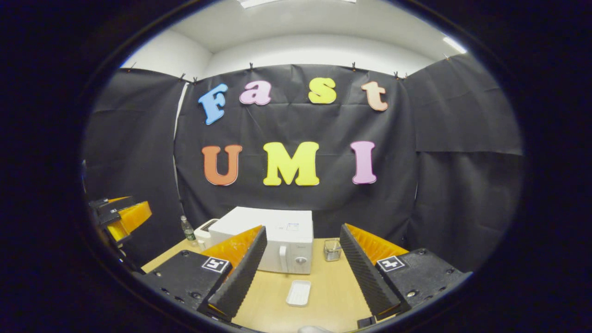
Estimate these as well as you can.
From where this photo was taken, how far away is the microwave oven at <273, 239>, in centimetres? Roughly 45.6 centimetres.
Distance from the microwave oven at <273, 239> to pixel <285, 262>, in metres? I'd say 0.114 metres.
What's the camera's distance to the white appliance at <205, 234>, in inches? I'd estimate 20.7 inches.
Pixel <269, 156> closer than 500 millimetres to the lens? no
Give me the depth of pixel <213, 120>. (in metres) The depth is 0.869 metres.
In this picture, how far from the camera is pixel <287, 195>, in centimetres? I'd estimate 94.7 centimetres.
